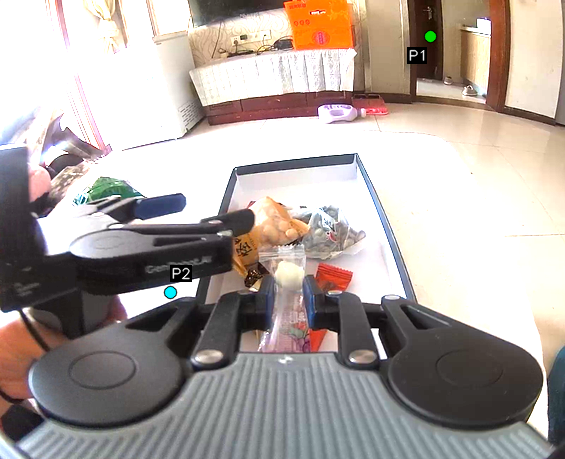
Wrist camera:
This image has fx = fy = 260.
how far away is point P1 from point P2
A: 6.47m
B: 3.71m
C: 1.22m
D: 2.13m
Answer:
B: 3.71m
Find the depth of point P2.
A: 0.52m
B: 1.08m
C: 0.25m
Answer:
C: 0.25m
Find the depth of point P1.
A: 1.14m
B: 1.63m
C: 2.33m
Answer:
C: 2.33m
